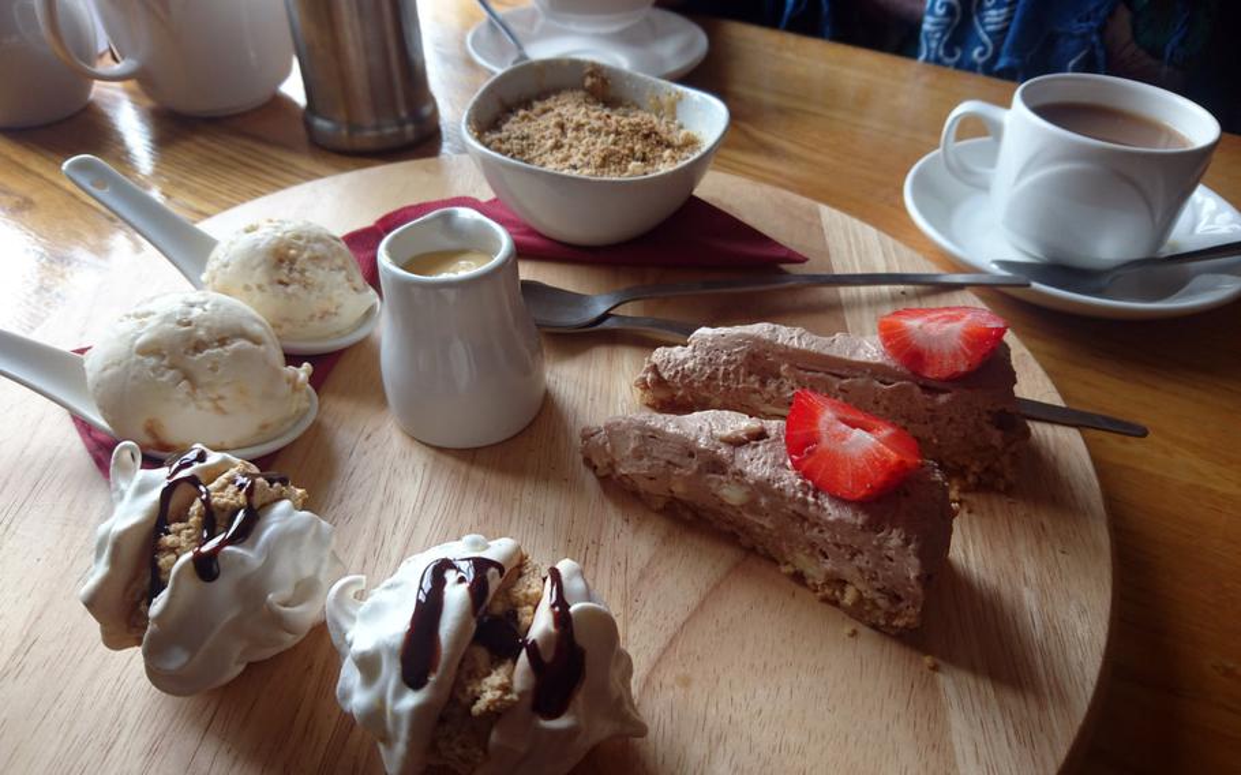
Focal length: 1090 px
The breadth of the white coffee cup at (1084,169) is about 7.4 cm.
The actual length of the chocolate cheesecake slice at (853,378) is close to 12.9 cm.
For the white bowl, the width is 9.7 cm.
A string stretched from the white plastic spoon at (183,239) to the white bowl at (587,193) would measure 15.3 cm.
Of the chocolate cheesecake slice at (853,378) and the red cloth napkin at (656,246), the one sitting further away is the red cloth napkin.
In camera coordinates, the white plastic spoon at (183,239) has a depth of 40.8 cm.
